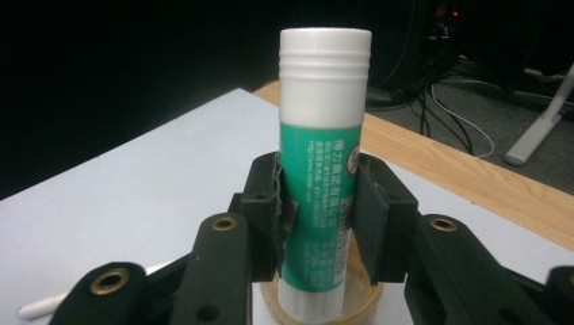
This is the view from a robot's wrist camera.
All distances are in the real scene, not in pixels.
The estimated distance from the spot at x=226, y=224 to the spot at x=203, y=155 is 13.1 inches.
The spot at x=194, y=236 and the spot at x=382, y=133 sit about 11.3 inches from each other.
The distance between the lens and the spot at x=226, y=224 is 2.8 inches.
